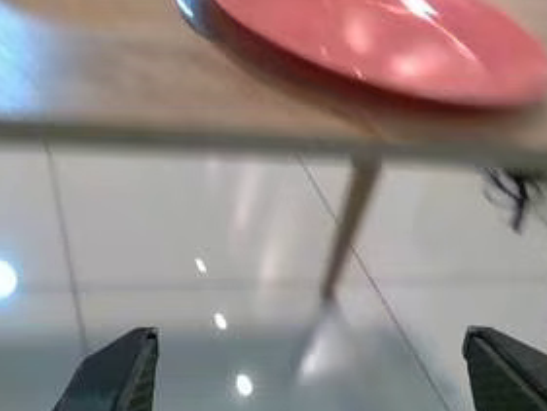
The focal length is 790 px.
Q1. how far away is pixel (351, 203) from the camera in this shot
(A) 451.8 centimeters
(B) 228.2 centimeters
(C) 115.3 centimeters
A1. (C)

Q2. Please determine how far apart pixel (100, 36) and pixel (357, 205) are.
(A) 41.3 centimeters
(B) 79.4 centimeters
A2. (B)

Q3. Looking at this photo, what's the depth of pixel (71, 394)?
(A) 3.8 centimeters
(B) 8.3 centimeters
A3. (B)

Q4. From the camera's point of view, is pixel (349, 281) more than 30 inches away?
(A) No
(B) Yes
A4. (B)

